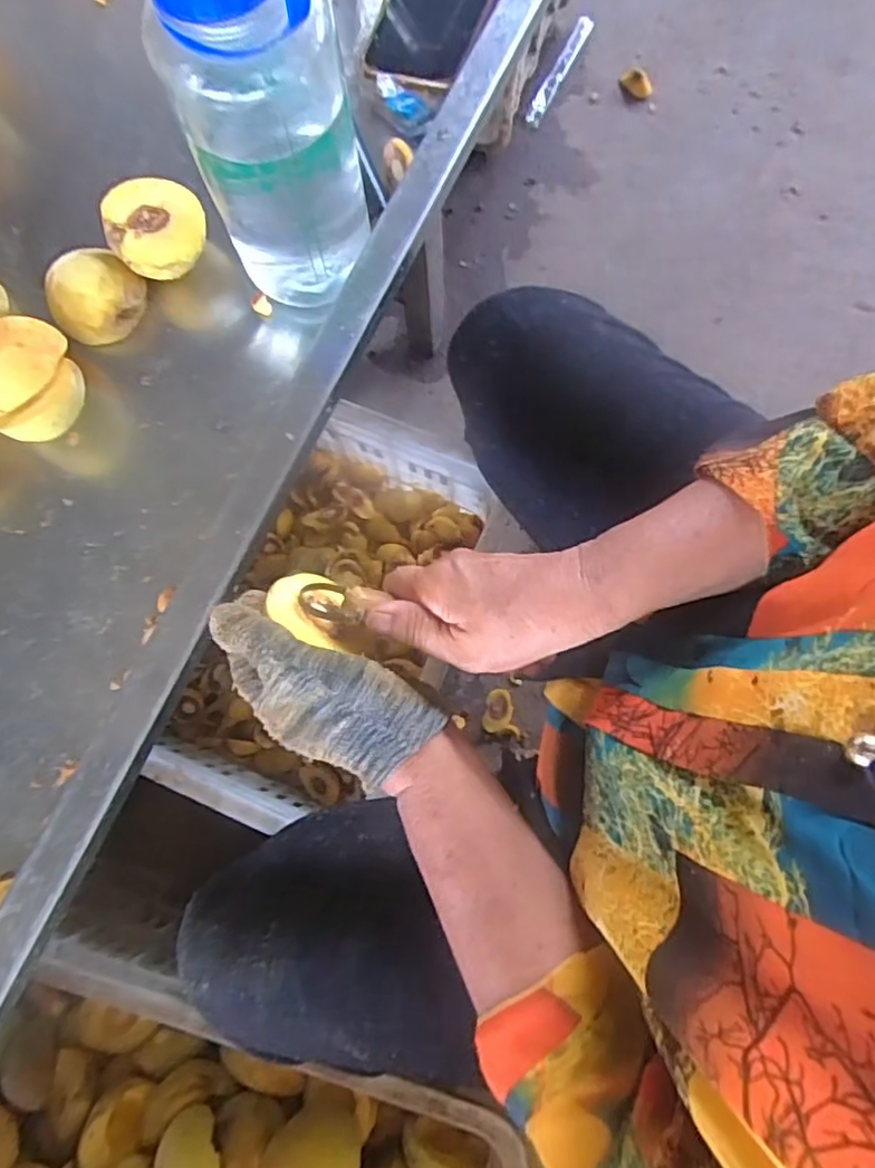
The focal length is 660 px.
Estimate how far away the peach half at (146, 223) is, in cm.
45.4
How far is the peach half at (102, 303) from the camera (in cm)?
45.6
